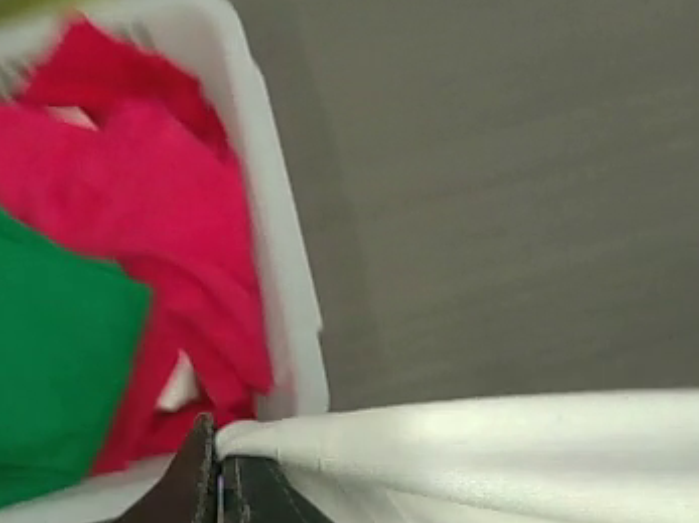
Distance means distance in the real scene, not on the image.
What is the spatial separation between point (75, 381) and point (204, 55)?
19.0 centimetres

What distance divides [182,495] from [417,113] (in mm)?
438

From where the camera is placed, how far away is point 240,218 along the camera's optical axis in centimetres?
40.1

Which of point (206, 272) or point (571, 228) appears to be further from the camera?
point (571, 228)

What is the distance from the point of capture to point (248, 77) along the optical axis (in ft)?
1.336

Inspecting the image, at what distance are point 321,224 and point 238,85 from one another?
0.381 feet

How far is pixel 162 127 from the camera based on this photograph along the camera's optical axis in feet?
1.336

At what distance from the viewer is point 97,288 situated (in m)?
0.374

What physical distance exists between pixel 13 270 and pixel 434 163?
10.24 inches

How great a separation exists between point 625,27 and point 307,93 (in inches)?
7.88

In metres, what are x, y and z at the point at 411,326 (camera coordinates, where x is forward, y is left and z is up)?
(0.471, -0.035, -0.039)

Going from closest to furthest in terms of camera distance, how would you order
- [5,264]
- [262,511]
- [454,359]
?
[262,511]
[5,264]
[454,359]

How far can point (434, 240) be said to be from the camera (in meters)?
0.487

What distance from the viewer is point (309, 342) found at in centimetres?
36.2

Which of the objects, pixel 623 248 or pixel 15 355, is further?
pixel 623 248

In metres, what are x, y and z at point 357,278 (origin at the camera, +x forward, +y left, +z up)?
(0.481, -0.004, -0.011)

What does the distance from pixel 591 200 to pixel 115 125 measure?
0.278 meters

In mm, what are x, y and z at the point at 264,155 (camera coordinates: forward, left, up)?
(393, 42, 51)

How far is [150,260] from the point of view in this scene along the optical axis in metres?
0.393

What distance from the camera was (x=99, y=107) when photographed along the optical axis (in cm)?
43.3

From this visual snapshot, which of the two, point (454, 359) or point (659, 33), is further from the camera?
point (659, 33)

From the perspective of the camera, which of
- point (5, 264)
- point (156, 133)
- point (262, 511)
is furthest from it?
point (156, 133)

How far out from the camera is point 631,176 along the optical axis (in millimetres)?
497
